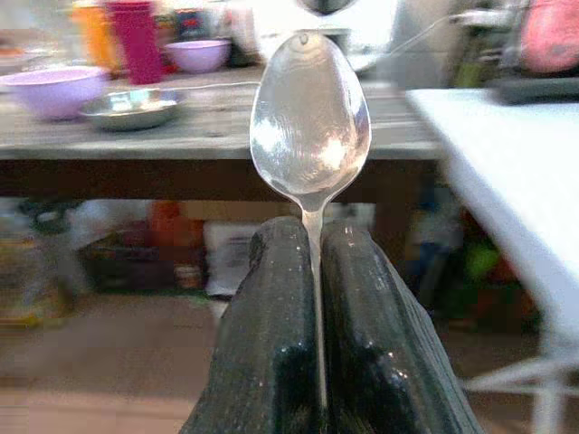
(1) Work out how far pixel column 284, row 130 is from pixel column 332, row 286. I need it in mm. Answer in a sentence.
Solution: Pixel column 284, row 130 and pixel column 332, row 286 sit about 63 millimeters from each other.
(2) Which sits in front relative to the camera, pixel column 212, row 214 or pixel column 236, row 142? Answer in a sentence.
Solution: Depth-wise, of pixel column 212, row 214 and pixel column 236, row 142, the nearer is pixel column 236, row 142.
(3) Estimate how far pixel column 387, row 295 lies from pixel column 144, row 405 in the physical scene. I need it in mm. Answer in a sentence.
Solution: Pixel column 144, row 405 and pixel column 387, row 295 are 1036 millimeters apart.
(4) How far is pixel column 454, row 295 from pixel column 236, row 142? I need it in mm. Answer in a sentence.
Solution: As the crow flies, pixel column 454, row 295 to pixel column 236, row 142 is 748 millimeters.
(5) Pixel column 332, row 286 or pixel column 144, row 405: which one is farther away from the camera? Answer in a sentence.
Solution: Of pixel column 332, row 286 and pixel column 144, row 405, the camera is farther from pixel column 144, row 405.
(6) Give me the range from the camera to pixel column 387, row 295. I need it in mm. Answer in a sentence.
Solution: The camera's distance to pixel column 387, row 295 comes out to 64 millimeters.
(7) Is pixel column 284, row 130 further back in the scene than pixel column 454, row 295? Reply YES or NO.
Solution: NO
